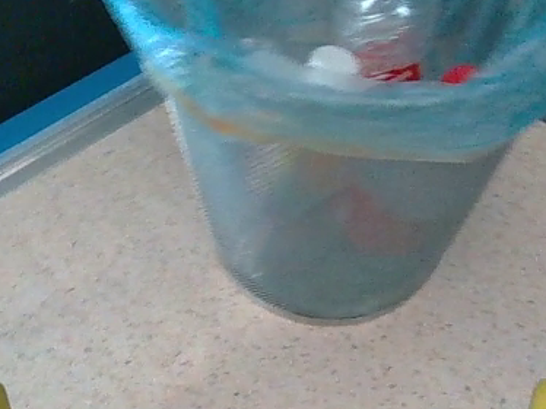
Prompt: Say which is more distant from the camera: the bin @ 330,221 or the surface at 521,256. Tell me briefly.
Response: The surface at 521,256 is further away.

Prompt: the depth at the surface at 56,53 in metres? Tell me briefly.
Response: About 0.609 m.

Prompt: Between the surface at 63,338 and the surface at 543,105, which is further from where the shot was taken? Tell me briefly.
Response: The surface at 63,338, it's more distant.

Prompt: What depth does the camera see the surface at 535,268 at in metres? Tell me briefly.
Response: About 0.502 m from the camera.

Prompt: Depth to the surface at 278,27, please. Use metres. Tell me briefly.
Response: 0.441 m.

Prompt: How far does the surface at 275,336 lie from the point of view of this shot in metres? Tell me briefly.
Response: Maybe 0.468 m.

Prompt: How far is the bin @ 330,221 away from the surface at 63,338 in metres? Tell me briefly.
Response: approx 0.271 m

